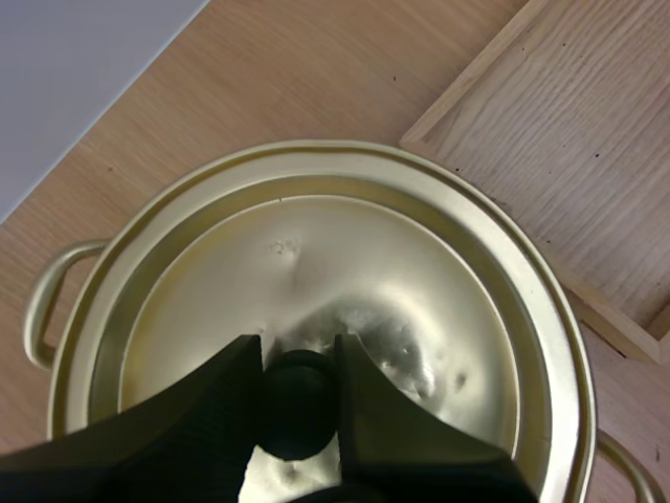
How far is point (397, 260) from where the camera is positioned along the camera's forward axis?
142 mm

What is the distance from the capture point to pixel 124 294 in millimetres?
140

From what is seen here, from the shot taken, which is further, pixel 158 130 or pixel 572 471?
pixel 158 130

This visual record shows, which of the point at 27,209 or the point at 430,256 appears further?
the point at 27,209

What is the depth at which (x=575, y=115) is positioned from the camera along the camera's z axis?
21.6 centimetres

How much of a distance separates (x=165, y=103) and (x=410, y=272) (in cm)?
18.9

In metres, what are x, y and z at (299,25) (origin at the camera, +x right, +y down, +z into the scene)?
(-0.025, -0.134, 0.241)

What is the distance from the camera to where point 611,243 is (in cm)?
20.8

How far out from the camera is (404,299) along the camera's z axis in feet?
0.46

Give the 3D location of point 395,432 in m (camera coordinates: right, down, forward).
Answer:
(0.009, 0.031, 0.070)

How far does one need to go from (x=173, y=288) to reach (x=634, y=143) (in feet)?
0.77

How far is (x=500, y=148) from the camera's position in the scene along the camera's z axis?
216 millimetres

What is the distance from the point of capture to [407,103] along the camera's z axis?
0.760 ft

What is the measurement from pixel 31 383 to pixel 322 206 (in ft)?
0.69

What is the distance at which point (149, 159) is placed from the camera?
238 millimetres

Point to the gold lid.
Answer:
(345, 272)

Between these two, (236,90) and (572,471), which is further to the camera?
(236,90)

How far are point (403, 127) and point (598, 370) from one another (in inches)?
6.55
